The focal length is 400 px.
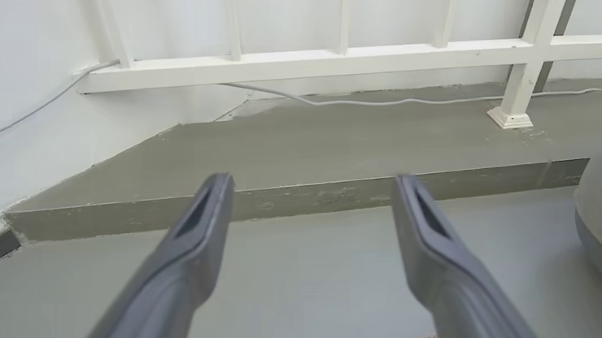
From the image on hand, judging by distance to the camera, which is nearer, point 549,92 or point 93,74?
point 93,74

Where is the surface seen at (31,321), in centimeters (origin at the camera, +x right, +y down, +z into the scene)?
(-40.7, 23.1, 58.4)

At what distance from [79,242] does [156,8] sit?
0.454 metres

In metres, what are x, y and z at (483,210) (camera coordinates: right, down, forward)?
(0.344, 0.079, 0.748)

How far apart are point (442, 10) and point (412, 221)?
0.709 meters

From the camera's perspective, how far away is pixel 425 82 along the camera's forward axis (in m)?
1.001

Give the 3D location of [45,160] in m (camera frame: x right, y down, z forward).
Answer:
(-0.446, -0.015, 0.679)

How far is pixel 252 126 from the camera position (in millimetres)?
874

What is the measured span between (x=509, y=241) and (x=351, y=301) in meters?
0.307

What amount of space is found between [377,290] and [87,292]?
460mm

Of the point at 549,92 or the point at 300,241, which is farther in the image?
the point at 549,92

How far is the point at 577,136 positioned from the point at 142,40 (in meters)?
0.895

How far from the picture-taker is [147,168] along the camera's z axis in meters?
0.757

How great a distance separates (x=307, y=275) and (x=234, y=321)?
135 mm

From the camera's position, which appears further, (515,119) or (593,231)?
(515,119)

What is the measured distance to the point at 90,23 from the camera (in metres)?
0.643

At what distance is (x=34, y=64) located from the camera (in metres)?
0.600

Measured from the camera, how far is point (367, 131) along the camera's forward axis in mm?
847

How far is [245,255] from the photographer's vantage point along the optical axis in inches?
26.65

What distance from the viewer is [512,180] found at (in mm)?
768

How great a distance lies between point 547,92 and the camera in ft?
3.204
